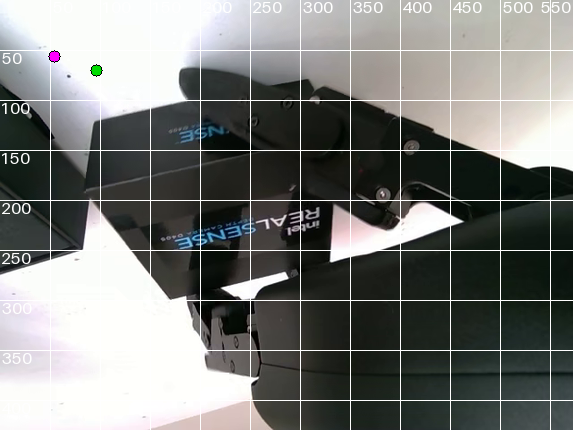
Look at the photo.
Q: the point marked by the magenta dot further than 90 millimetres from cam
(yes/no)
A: yes
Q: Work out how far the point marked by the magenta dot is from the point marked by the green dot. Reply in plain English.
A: My estimate is 12 millimetres.
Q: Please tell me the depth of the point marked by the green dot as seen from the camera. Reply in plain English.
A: I'd say 122 millimetres.
